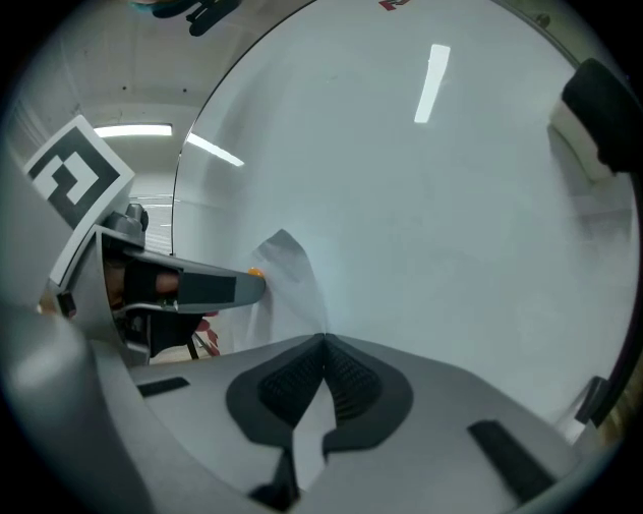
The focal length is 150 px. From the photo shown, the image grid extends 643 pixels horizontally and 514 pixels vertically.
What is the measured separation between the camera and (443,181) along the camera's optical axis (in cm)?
6.8

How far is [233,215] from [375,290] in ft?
0.65

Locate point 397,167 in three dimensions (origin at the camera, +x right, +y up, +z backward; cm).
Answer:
(4.6, 5.5, -8.1)

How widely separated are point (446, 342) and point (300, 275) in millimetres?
116

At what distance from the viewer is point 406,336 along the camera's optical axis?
8.3cm

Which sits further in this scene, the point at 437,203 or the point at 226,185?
the point at 226,185

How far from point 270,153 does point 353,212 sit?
0.12 meters

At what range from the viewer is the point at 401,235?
84mm

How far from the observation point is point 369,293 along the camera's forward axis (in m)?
0.10

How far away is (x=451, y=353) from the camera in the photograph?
0.221ft

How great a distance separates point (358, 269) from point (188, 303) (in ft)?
0.37

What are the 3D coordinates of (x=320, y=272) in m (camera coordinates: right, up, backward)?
(0.000, -0.012, -0.120)

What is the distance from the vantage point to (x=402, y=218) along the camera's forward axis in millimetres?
83

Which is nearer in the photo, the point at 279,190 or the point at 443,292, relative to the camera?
the point at 443,292

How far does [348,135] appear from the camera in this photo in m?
0.10

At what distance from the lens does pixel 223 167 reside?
0.21m

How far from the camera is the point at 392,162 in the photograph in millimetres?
82

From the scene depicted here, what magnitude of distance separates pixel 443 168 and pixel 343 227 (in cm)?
7.2

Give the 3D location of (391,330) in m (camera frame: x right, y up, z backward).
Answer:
(0.045, -0.048, -0.089)

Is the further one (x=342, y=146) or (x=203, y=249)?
(x=203, y=249)

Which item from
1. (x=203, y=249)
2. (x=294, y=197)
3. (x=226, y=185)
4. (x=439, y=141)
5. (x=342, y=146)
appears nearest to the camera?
(x=439, y=141)

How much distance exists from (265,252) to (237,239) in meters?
0.07

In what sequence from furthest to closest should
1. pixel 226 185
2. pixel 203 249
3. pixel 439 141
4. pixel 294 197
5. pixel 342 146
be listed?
pixel 203 249, pixel 226 185, pixel 294 197, pixel 342 146, pixel 439 141
